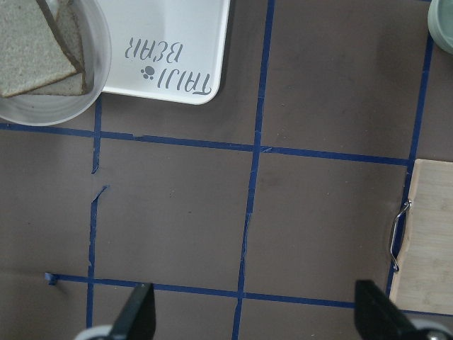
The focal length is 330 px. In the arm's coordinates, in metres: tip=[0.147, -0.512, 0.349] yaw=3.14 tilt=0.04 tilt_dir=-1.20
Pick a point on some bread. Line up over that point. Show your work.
Bread: at (37, 59)
Where the gripper would land: (240, 191)
Offset right in the picture ≈ -0.219 m
Offset up in the picture ≈ 0.169 m
Picture right, in the arm's axes = (cos(yaw), sin(yaw)) = (cos(3.14), sin(3.14)) = (-1.000, 0.002)
Picture up, in the arm's axes = (-sin(yaw), cos(yaw)) = (-0.002, -1.000)
Move = offset right × picture right + offset up × picture up = -0.219 × (-1.000, 0.002) + 0.169 × (-0.002, -1.000) = (0.219, -0.169) m
Goal = tip + move = (0.147, -0.512) + (0.219, -0.169) = (0.366, -0.681) m
Distance to move = √(0.219² + (-0.169)²) = 0.277 m
Already lined up (within 0.02 m)? 0.277 ≥ 0.02, so no
